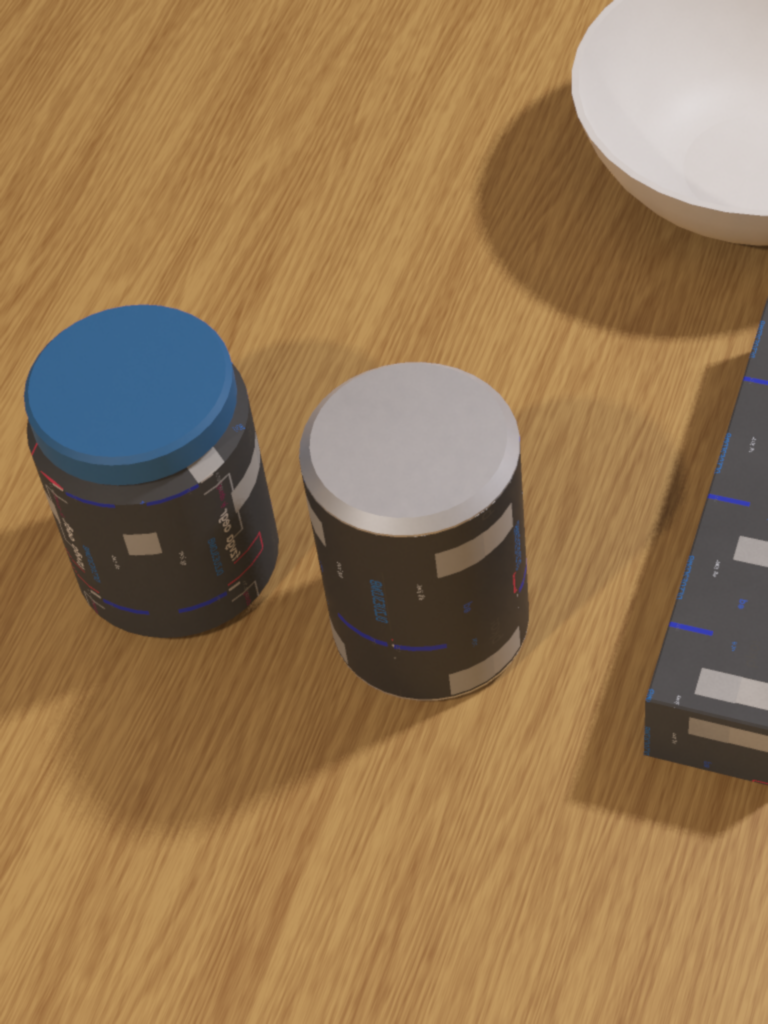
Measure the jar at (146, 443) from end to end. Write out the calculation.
Real span ≈ 12.5 cm
Edge pixels: (100, 312), (212, 627)
Span in the image = √((212 − 100)² + (627 − 312)²) = 334 px
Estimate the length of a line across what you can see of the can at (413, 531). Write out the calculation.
Real span ≈ 7.2 cm
Edge pixels: (316, 548), (523, 514)
Span in the image = √((523 − 316)² + (548 − 514)²) = 210 px
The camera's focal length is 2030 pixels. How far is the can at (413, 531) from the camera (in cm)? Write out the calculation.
Depth = focal length × real span ÷ span in the image = 2030 × 7.2 ÷ 210 = 69.6 cm
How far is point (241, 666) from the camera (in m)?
0.758
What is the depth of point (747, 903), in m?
0.683
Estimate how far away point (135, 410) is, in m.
0.694
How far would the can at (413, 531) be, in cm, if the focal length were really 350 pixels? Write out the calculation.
Depth = focal length × real span ÷ span in the image = 350 × 7.2 ÷ 210 = 12.0 cm
